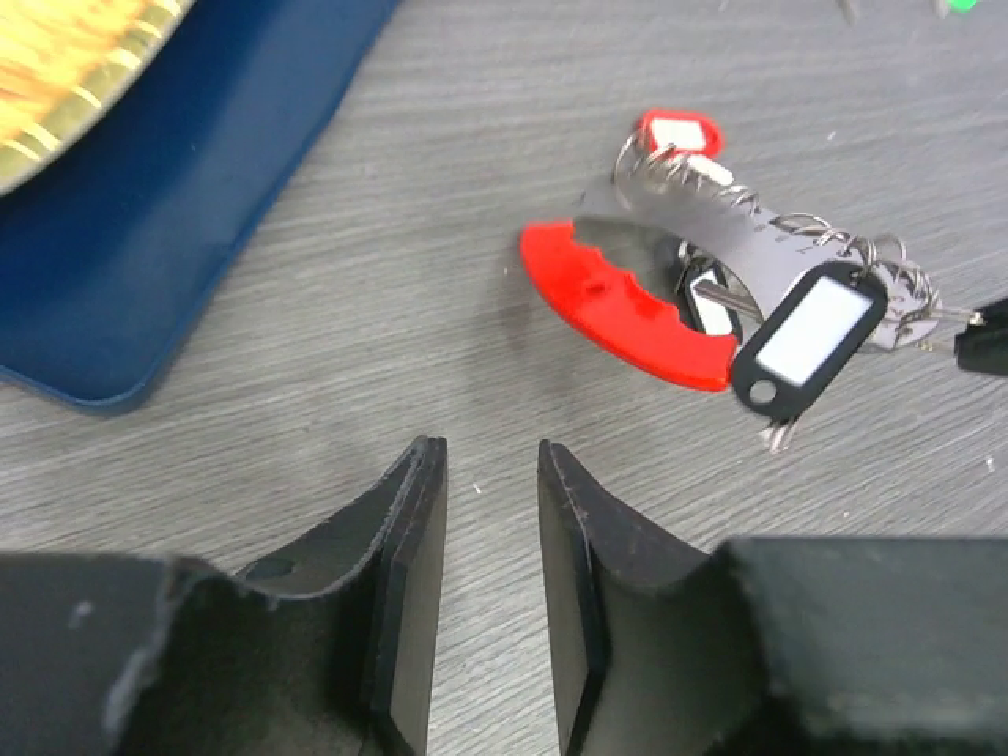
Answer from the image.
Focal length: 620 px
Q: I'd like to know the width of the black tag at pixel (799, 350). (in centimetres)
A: ~2.4 centimetres.
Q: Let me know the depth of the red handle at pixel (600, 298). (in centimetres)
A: ~19.7 centimetres.
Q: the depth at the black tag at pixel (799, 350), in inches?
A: ~6.7 inches.
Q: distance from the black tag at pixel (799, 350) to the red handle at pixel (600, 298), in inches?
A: ~2.4 inches.
